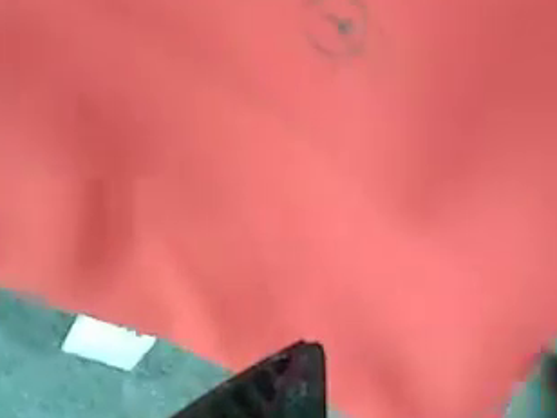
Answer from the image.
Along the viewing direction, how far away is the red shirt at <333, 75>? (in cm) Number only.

16.0

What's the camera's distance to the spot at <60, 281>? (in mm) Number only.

190

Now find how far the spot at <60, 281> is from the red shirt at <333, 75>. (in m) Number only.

0.079

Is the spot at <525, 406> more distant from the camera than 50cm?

Nope.

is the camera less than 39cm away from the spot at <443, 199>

Yep.

